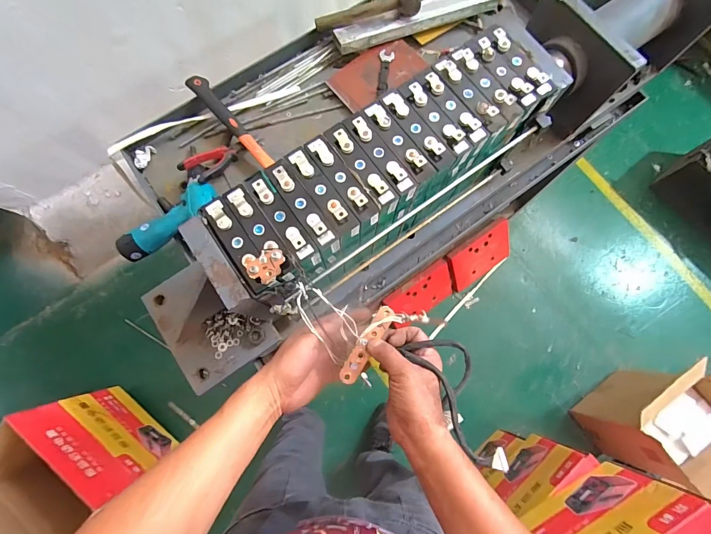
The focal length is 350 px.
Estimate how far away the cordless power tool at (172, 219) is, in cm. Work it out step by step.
Opposite edges: (122, 256), (213, 186)
True size across the view ≈ 22.7 cm
Apparent size = √((213 - 122)² + (256 - 186)²) = 115 px
Depth = focal length · true size / apparent size = 350 · 22.7 / 115 = 69.1 cm
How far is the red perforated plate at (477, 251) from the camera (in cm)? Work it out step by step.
Opposite edges: (506, 219), (455, 291)
True size across the view ≈ 34.3 cm
Apparent size = √((506 - 455)² + (291 - 219)²) = 88 px
Depth = focal length · true size / apparent size = 350 · 34.3 / 88 = 136.4 cm
